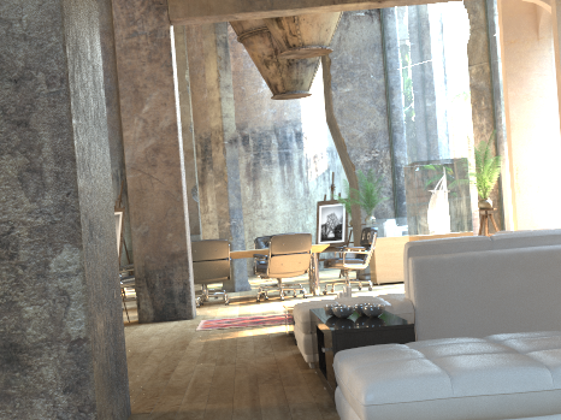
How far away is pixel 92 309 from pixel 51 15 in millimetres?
1142

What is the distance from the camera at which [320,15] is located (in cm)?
1613

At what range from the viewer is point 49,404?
3980mm

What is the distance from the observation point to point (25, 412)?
3973 millimetres

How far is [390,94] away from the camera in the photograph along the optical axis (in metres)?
26.9

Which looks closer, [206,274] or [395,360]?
[395,360]

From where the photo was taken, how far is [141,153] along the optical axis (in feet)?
38.4

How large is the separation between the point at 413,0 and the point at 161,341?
5.10m

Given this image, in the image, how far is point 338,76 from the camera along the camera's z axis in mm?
18303

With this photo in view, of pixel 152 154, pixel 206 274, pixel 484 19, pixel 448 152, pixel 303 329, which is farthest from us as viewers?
pixel 448 152

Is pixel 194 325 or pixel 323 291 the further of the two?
pixel 323 291

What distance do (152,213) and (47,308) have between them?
7723 millimetres

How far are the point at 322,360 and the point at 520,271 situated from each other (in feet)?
4.74

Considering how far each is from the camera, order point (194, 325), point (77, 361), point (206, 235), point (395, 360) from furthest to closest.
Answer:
point (206, 235), point (194, 325), point (77, 361), point (395, 360)

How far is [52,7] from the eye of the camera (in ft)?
13.2

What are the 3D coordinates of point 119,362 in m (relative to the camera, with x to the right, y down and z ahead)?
(-0.74, 0.71, 4.82)

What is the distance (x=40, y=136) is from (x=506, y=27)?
8794 millimetres

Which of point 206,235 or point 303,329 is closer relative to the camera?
point 303,329

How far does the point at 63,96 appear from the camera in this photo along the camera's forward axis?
13.2 feet

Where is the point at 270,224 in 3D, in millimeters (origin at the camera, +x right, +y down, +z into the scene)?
(-252, 354, 25168)

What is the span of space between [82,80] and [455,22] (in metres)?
38.3

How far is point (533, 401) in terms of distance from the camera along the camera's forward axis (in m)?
3.07

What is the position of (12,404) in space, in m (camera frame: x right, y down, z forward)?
(-1.03, 0.75, 3.97)
